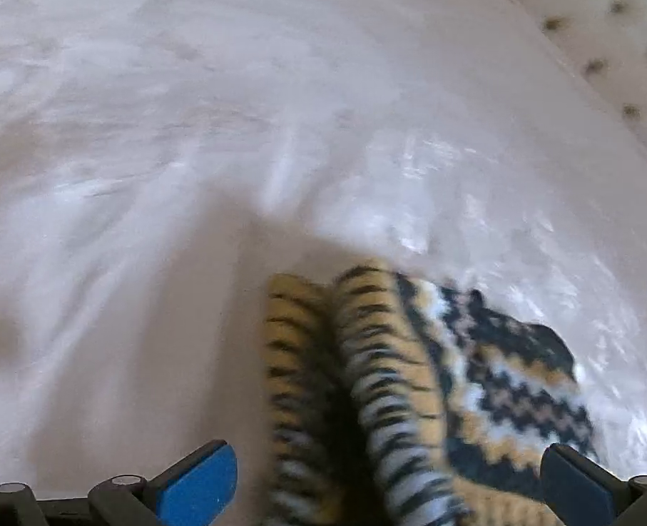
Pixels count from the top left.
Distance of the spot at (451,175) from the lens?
436 millimeters

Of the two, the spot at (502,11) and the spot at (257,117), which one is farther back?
The spot at (502,11)

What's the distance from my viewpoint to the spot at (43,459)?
159 millimeters

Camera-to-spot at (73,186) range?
224 millimeters

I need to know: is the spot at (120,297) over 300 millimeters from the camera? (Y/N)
N

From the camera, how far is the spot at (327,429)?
205 millimeters

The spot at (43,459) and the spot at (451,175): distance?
373 millimeters

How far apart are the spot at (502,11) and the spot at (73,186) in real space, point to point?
897 millimeters

